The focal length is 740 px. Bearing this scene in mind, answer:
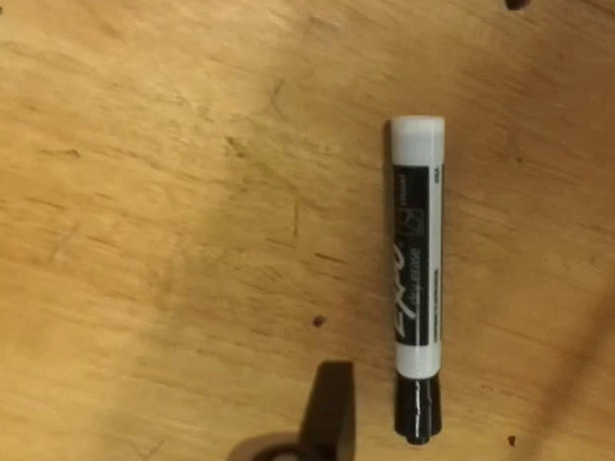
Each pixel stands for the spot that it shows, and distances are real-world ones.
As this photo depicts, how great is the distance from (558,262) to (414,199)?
66mm

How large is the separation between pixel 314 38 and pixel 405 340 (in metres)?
0.108

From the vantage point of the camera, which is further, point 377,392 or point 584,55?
point 377,392

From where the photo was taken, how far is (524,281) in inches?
10.64

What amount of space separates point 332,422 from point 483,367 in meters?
0.163

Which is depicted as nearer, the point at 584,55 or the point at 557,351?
the point at 584,55

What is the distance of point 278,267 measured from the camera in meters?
0.270

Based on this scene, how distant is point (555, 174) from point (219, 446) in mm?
162

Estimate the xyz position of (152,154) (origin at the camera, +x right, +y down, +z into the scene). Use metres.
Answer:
(-0.051, -0.025, 0.263)

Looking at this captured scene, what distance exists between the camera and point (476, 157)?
0.262m

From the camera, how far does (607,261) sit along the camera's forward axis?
0.268m

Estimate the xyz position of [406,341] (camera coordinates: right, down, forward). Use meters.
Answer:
(0.035, 0.040, 0.259)

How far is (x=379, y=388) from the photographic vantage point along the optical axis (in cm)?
27.8

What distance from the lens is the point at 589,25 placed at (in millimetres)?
252

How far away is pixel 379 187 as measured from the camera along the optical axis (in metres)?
0.264

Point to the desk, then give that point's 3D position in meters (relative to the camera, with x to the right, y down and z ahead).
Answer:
(50, 222), at (-0.086, -0.002, 0.267)

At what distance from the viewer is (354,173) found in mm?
263

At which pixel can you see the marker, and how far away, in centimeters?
(418, 273), 25.2 centimeters
